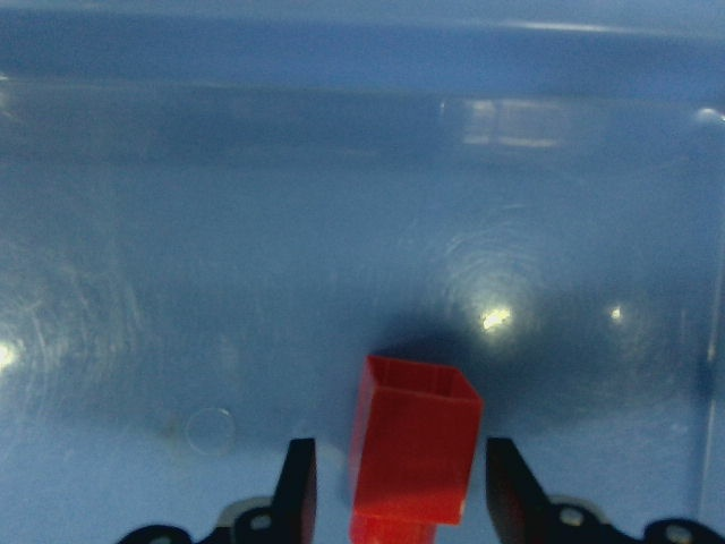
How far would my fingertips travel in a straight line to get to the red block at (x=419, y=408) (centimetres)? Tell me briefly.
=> The red block at (x=419, y=408) is 2.7 cm away.
